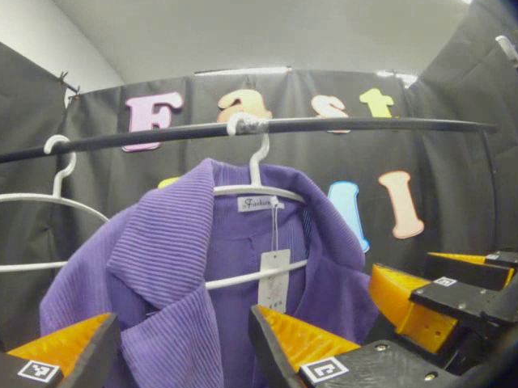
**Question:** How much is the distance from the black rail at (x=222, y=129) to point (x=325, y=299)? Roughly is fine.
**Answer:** 26cm.

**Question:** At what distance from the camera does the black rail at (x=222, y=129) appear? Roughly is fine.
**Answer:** 28cm.

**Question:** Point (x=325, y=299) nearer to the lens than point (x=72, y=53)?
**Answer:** Yes.

